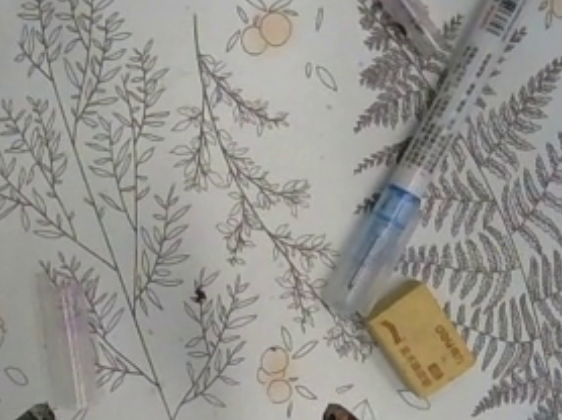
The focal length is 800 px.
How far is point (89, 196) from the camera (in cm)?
25.1
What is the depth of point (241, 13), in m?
0.244
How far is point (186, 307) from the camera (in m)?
0.259
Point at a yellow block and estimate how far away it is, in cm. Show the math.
Location: (411, 330)
Edges: (390, 296), (447, 382)
Size in the image = √((447 - 390)² + (382 - 296)²) = 103 px
Physical size ≈ 3.4 cm
Depth = focal length · physical size / size in the image = 800 · 3.4 / 103 = 26.4 cm
